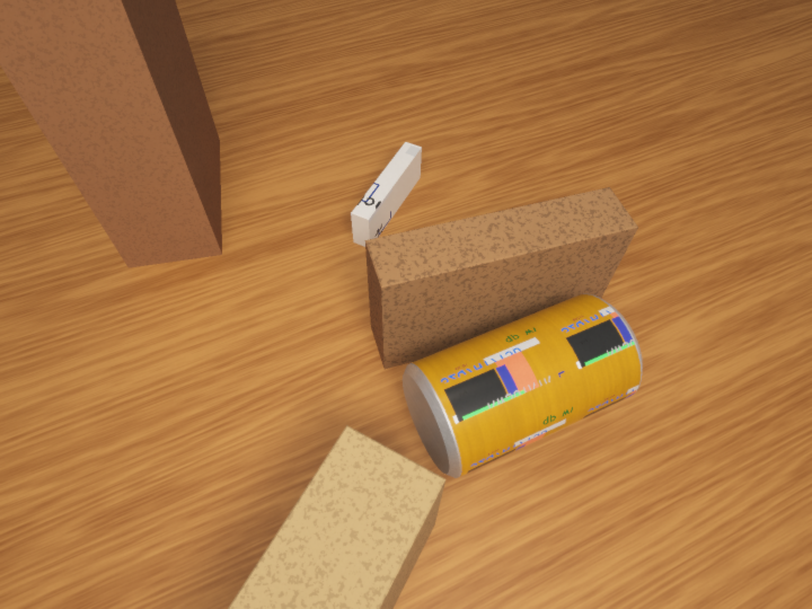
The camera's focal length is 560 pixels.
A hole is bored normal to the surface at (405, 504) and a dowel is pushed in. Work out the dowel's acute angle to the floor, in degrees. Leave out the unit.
90

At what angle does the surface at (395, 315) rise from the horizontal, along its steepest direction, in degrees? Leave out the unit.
90

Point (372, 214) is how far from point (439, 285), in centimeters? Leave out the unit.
11.5

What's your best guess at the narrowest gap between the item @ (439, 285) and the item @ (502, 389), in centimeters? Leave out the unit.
0.5

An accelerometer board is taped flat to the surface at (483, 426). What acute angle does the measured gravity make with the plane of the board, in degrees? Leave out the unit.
47

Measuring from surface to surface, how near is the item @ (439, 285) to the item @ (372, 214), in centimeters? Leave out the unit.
6.7

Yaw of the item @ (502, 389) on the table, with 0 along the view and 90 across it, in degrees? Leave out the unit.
64

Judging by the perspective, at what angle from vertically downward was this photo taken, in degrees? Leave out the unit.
34

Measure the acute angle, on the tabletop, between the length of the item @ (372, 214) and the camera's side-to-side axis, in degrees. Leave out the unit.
63

